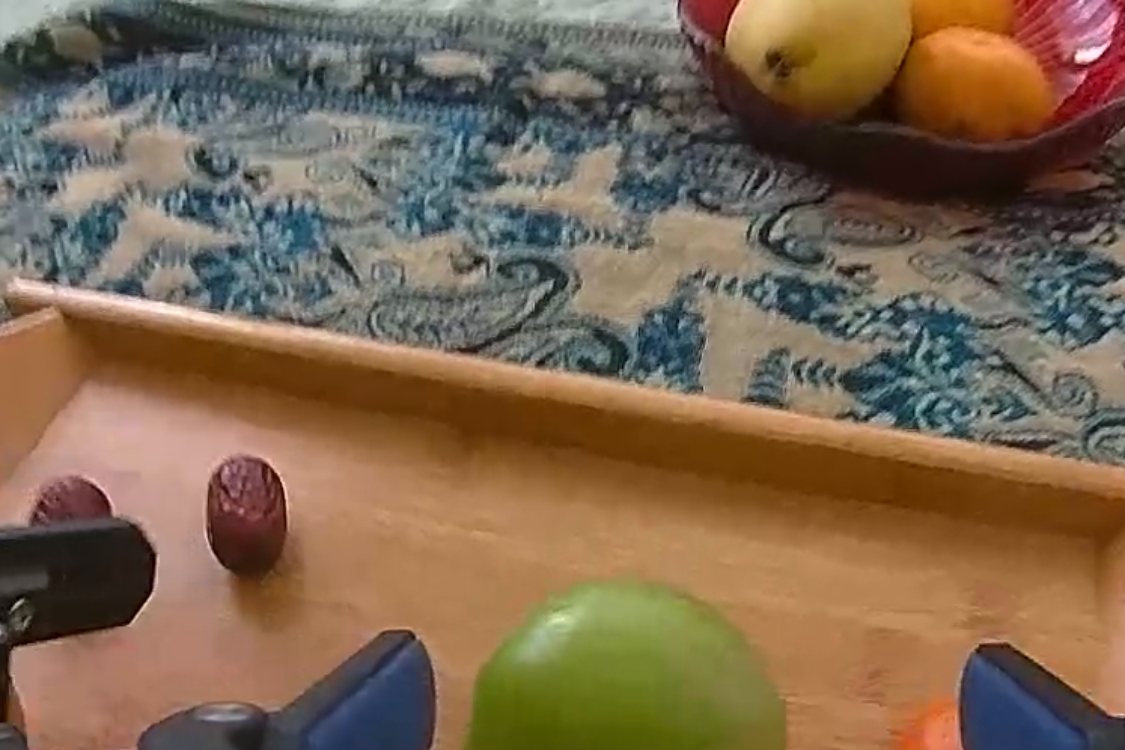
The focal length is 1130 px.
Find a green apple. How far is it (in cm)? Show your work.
Position in the image: (625, 723)
Endpoints: (472, 706), (785, 748)
Span in pixels = √((785 − 472)² + (748 − 706)²) = 316 px
Real span ≈ 5.4 cm
Depth = focal length × real span ÷ span in pixels = 1130 × 5.4 ÷ 316 = 19.3 cm
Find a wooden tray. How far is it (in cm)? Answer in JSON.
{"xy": [451, 491], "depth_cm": 28.0}
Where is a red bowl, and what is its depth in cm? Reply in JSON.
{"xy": [1094, 15], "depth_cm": 45.5}
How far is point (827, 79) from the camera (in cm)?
41.8
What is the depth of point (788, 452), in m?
0.280
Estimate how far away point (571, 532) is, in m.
0.272
